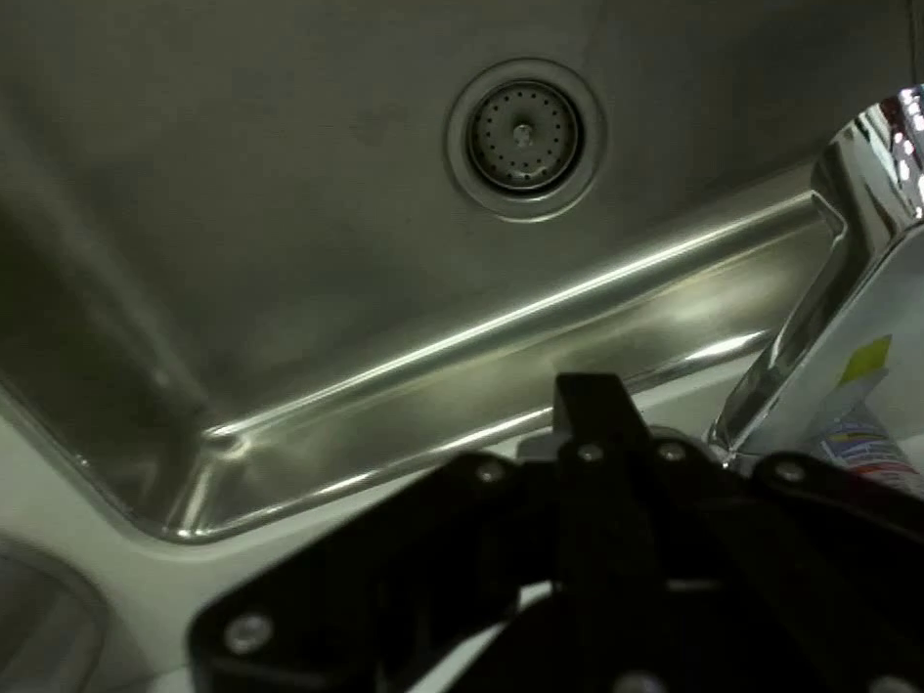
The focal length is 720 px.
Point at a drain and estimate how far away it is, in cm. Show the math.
Position in the image: (526, 132)
Opposite edges: (500, 217), (547, 62)
Apparent span = √((547 − 500)² + (217 − 62)²) = 162 px
Actual span ≈ 11.3 cm
Distance from the camera = focal length × actual span ÷ apparent span = 720 × 11.3 ÷ 162 = 50.2 cm
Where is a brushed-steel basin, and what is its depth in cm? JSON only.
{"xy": [144, 186], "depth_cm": 52.6}
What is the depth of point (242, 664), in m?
0.081
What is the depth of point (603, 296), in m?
0.553
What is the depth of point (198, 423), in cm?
59.2
